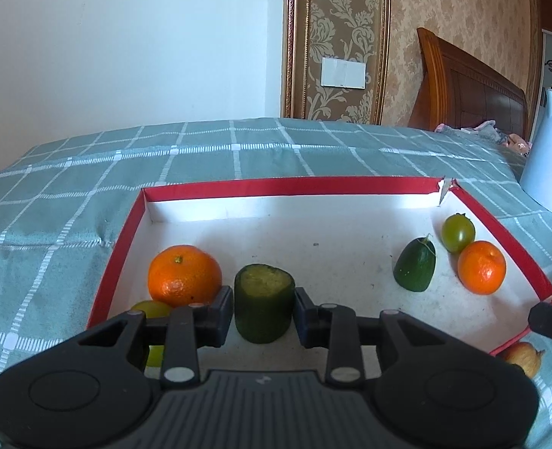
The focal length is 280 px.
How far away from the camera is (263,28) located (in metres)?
0.67

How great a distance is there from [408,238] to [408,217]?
0.04 m

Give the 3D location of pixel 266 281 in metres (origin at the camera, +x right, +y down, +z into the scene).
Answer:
(-0.004, 0.028, 0.138)

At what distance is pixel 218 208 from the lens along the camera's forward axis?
241mm

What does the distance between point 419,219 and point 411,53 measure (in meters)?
1.01

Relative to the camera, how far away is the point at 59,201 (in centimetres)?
26.2

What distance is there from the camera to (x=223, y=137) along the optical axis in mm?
440

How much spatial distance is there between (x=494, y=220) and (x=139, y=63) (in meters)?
0.79

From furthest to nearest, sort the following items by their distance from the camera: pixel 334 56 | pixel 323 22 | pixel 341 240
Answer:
1. pixel 334 56
2. pixel 323 22
3. pixel 341 240

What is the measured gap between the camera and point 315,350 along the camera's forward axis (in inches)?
5.76

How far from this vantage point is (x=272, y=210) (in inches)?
9.84

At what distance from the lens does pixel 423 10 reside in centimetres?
80.2

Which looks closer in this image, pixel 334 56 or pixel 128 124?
pixel 128 124

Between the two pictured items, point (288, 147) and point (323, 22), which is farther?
point (323, 22)

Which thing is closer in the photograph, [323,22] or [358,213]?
[358,213]

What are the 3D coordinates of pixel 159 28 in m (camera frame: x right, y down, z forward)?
(-0.294, -0.506, 0.558)

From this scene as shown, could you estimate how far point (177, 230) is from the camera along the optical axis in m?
0.23

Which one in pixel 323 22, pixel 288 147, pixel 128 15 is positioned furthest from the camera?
pixel 323 22

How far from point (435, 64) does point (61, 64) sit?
1249 millimetres

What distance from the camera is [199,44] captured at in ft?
2.06

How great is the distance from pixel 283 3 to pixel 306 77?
229 millimetres

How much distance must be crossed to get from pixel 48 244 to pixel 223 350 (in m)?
0.20

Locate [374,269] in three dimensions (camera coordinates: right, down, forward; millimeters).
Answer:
(74, 34, 204)
